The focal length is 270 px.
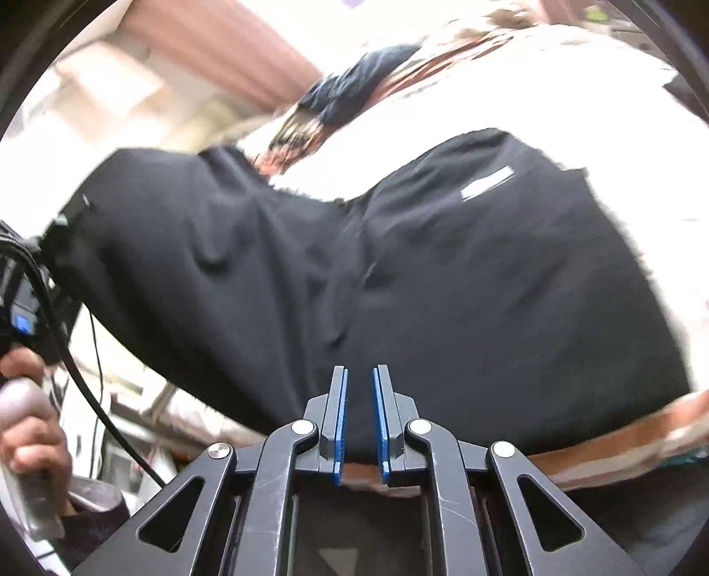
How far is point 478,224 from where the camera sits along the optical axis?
21.1 centimetres

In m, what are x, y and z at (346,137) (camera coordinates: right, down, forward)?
(-0.032, -0.483, 0.679)

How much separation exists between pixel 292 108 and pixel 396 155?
1.080m

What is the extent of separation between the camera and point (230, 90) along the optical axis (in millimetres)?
1247

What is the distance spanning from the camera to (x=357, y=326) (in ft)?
0.746

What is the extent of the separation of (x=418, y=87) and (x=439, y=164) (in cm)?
52.2

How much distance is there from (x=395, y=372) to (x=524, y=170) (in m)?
0.225

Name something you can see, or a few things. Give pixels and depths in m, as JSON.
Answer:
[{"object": "white label", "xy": [487, 181], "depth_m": 0.231}]

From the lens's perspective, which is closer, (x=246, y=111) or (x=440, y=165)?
(x=440, y=165)

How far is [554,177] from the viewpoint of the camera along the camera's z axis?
17.9 centimetres

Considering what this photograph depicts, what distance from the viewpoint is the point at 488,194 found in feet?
0.725

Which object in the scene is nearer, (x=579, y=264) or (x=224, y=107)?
(x=579, y=264)

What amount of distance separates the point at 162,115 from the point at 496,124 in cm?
193.9

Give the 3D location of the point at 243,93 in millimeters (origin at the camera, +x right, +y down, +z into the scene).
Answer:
(-755, -1397, 1272)

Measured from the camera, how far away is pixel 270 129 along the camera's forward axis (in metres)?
1.014

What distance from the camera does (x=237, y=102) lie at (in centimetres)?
134.1

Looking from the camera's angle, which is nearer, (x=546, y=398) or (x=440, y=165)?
(x=546, y=398)

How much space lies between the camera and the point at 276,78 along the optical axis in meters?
1.202
